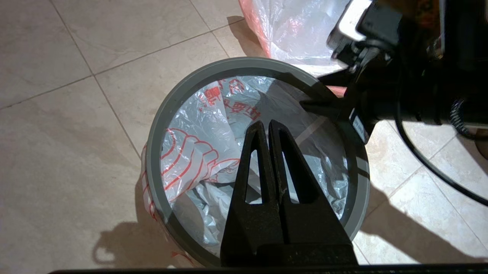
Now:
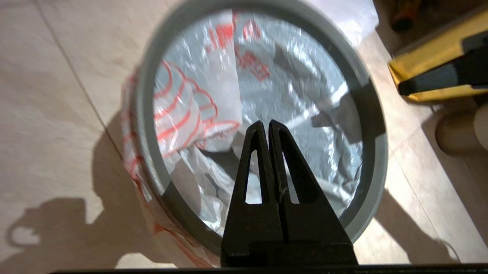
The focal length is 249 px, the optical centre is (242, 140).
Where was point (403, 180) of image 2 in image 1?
[436, 193]
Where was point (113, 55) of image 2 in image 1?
[149, 107]
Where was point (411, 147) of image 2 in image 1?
[443, 158]
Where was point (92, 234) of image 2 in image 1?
[139, 254]
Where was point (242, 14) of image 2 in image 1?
[222, 82]
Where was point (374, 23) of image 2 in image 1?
hidden
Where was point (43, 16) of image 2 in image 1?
[99, 85]
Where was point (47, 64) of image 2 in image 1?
[102, 121]
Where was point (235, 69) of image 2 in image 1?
[225, 118]
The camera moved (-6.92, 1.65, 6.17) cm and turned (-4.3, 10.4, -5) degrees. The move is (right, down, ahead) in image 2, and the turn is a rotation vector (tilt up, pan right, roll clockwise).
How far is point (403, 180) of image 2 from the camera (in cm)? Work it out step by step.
In image 1: (436, 193)
Lens distortion: small
With the camera's turn undone = (436, 193) rotated by (4.3, -10.4, 5) degrees = (366, 182)
Disparity in x = 366 - 403 = -37 px
Pixels from centre = 366 - 242 = 124 px
Depth = (focal length · move right - pixels from centre · move ahead) / disparity = (249 · (-6.92) - 124 · 6.17) / (-37) = (-1723.08 - 765.08) / (-37) = -2488.16 / (-37) = 67.2 cm
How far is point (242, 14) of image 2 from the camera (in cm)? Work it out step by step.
In image 1: (222, 82)
Lens distortion: small
With the camera's turn undone = (222, 82) rotated by (4.3, -10.4, 5) degrees = (181, 56)
Disparity in x = 181 - 242 = -61 px
Pixels from centre = 181 - 242 = -61 px
Depth = (focal length · move right - pixels from centre · move ahead) / disparity = (249 · (-6.92) - (-61) · 6.17) / (-61) = (-1723.08 - (-376.37)) / (-61) = -1346.71 / (-61) = 22.1 cm
